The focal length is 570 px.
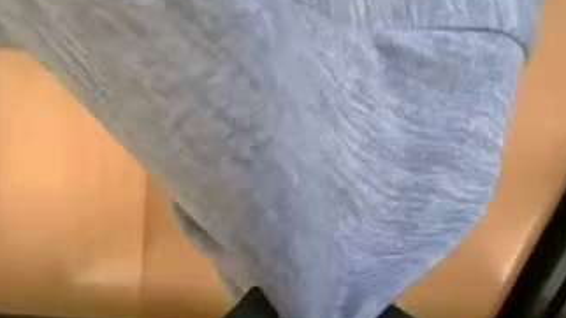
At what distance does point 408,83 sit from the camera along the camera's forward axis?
0.361ft

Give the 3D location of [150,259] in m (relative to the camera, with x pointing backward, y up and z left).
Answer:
(-0.187, -0.034, 0.045)

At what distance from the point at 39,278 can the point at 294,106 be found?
12.8 cm

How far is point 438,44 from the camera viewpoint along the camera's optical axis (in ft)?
0.37

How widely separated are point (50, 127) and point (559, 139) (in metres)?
0.15

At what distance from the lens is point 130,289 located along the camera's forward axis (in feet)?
0.63

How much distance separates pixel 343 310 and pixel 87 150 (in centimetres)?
10.2

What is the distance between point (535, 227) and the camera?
0.20 m

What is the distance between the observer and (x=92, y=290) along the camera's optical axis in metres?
0.19

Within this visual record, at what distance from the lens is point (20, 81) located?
0.494ft

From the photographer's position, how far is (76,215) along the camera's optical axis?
175 millimetres

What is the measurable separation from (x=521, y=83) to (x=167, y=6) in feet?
0.35

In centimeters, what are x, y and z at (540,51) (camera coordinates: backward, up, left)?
(-16.4, 2.9, -7.0)

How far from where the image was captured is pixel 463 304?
0.701ft

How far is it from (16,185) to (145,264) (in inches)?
1.92

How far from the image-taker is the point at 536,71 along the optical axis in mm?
167

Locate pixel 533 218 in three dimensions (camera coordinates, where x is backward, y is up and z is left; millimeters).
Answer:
(-195, -20, -83)

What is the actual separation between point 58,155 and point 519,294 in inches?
6.59
